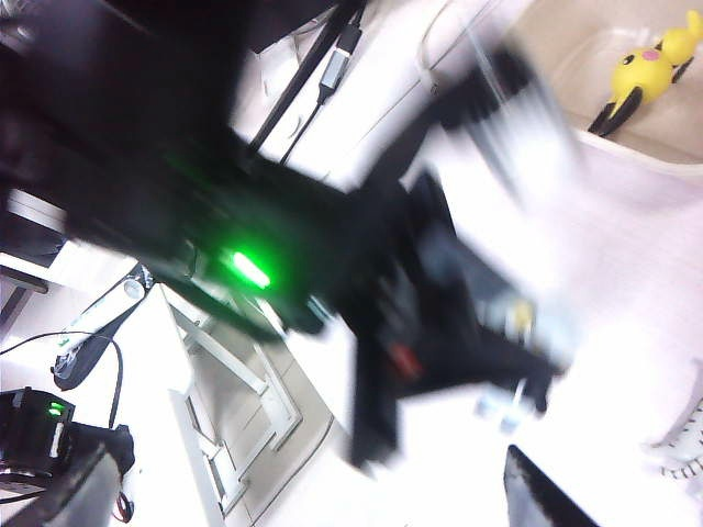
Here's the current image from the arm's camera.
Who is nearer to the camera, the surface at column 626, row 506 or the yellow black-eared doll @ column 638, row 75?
Closer: the surface at column 626, row 506
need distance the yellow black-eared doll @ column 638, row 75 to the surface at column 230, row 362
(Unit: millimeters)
That's roughly 1542 mm.
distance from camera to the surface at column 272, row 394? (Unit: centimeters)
Close to 158.3 cm.
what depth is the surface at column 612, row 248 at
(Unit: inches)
Close to 11.3 in.
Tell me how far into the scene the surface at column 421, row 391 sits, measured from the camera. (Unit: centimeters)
The depth is 17.6 cm.
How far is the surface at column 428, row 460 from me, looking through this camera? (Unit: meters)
Depth: 0.309 m.
